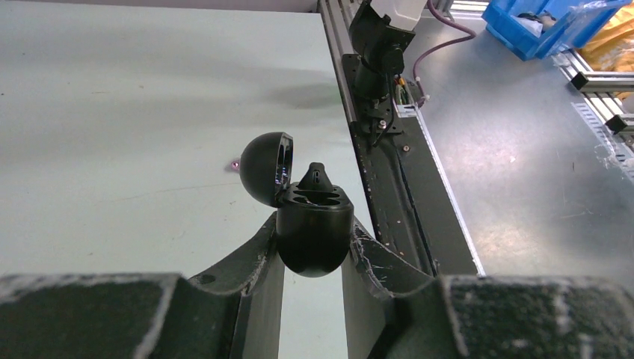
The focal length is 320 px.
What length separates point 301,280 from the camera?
38.3cm

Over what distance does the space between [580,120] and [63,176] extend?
2.828ft

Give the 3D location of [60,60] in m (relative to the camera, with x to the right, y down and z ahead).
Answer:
(-0.429, -0.197, 0.527)

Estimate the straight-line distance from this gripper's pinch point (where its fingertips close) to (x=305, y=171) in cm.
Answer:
32.2

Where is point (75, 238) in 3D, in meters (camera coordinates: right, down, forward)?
(-0.288, 0.070, 0.376)

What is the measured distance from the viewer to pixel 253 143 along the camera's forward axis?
0.331ft

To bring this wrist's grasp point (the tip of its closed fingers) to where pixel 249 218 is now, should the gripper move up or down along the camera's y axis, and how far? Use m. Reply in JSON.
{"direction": "down", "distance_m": 0.030}

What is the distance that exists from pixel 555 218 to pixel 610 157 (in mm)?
206

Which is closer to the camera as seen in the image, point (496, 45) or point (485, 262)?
point (485, 262)

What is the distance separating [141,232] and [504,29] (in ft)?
2.604

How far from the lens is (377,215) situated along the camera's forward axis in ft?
1.448

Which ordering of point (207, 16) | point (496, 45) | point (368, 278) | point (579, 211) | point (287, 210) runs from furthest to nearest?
point (496, 45) > point (207, 16) > point (579, 211) > point (287, 210) > point (368, 278)

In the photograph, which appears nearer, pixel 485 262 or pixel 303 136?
pixel 485 262

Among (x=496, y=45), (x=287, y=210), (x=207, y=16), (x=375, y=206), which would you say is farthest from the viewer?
(x=496, y=45)

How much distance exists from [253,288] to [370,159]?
438mm

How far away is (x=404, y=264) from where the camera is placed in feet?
0.288

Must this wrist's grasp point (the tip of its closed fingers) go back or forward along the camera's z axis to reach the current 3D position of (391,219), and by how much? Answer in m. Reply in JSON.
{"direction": "forward", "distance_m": 0.291}

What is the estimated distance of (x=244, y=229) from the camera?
409 millimetres

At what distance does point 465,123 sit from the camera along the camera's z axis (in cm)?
56.2

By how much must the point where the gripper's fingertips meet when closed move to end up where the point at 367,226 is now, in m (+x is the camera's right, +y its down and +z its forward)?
(0.066, 0.043, 0.284)

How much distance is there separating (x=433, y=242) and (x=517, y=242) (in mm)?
125

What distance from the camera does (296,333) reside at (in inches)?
13.84

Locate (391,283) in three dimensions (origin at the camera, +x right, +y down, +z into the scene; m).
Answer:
(0.016, 0.023, 0.071)

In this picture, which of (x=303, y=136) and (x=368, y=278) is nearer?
(x=368, y=278)

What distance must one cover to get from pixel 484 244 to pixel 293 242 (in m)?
0.418

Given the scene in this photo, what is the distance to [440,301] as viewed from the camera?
0.115 feet

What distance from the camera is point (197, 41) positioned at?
1.960ft
